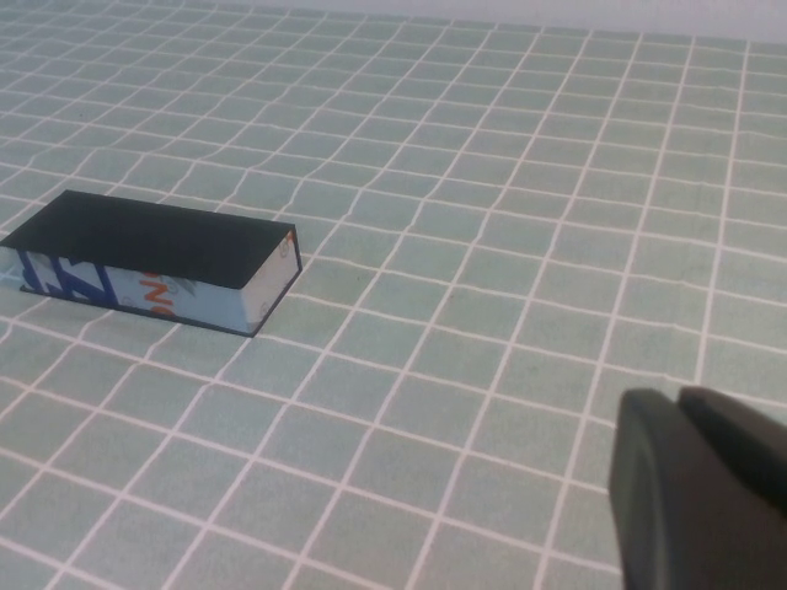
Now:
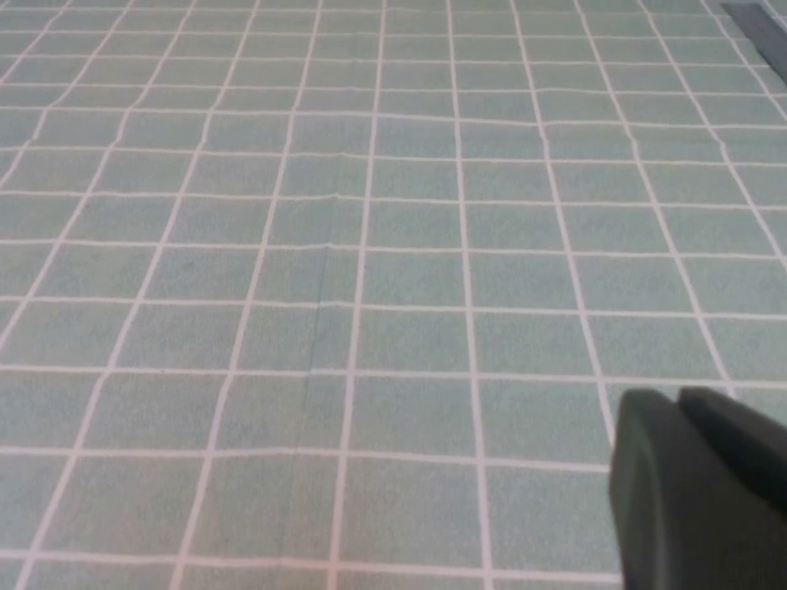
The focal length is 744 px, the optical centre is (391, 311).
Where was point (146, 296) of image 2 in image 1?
[497, 391]
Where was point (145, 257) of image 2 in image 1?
[497, 353]
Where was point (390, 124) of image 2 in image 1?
[734, 259]
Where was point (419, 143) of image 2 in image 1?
[763, 283]
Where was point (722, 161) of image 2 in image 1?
out of view
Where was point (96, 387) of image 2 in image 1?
[455, 465]
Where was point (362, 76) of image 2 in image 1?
[708, 202]
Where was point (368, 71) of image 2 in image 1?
[714, 197]
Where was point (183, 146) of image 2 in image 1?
[534, 252]
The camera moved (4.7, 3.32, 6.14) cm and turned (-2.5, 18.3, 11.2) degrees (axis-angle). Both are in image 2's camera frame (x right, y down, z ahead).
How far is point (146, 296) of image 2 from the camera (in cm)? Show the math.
In image 1: (497, 391)
Lens distortion: small
Corrected for the turn = (497, 391) rotated by (2.5, -18.3, -11.2) degrees = (269, 360)
Shift in x = 269 - 146 = 123 px
Pixels from centre = 269 - 391 = -122 px
Depth = (focal length * move right - pixels from centre * move ahead) / shift = (744 * 4.7 - (-122) * 6.14) / 123 = (3496.8 - (-749.08)) / 123 = 4245.88 / 123 = 34.5 cm
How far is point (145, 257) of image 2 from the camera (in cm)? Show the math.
In image 1: (497, 353)
Lens distortion: small
Corrected for the turn = (497, 353) rotated by (2.5, -18.3, -11.2) degrees = (262, 322)
Shift in x = 262 - 145 = 117 px
Pixels from centre = 262 - 391 = -129 px
Depth = (focal length * move right - pixels from centre * move ahead) / shift = (744 * 4.7 - (-129) * 6.14) / 117 = (3496.8 - (-792.06)) / 117 = 4288.86 / 117 = 36.7 cm
